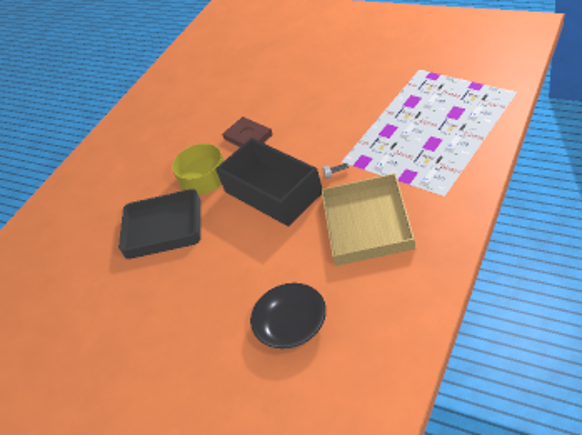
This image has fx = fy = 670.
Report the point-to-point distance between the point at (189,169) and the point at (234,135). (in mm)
110
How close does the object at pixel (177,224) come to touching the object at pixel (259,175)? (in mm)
47
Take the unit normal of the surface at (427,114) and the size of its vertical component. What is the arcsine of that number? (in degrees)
90
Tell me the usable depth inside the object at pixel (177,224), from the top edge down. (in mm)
19
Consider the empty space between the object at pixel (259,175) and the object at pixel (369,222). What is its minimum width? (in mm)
11
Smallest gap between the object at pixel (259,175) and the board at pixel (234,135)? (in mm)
30
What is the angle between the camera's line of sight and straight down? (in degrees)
44
